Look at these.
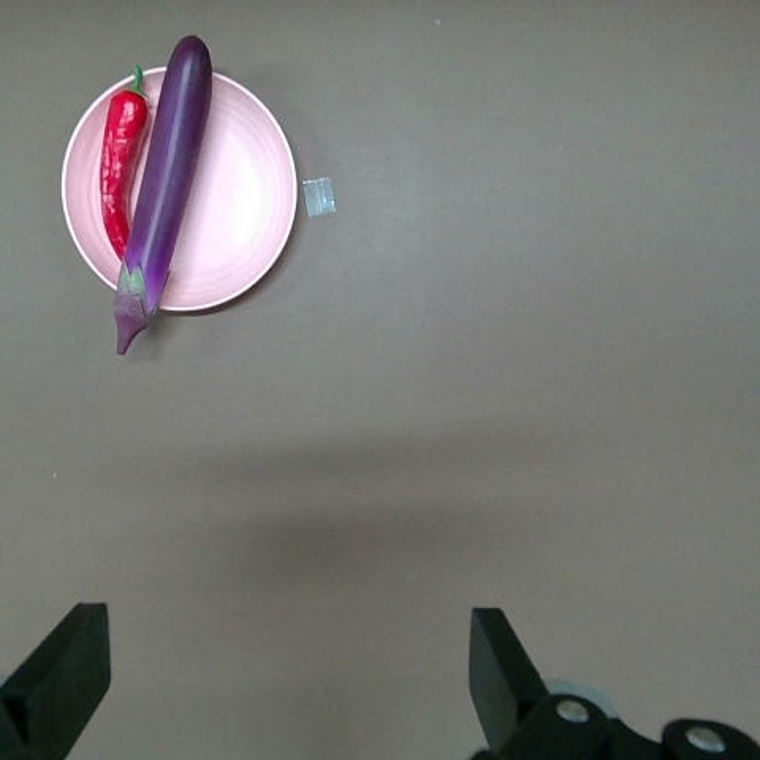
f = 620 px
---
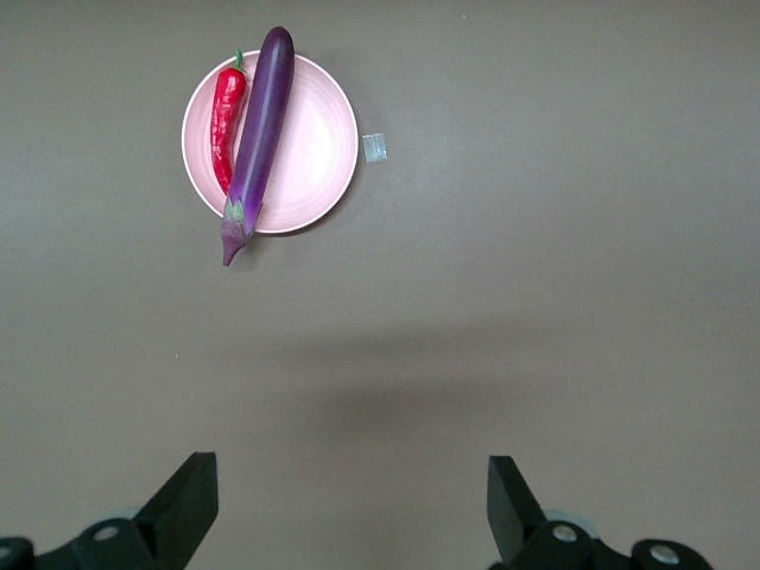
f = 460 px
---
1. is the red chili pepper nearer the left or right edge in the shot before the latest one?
left
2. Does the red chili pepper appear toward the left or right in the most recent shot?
left
